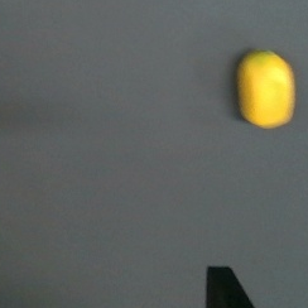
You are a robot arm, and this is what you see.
### So is the spot at (157, 260) further from the camera than 31 centimeters, would you say? Yes or no?
yes

### Can you tell me whether the spot at (149, 19) or the spot at (116, 173) is closer to the camera?
spot at (149, 19)

### How far do you reckon the spot at (119, 45) is from the spot at (116, 173)? (Unit: cm) Leave out the unit.
15.3

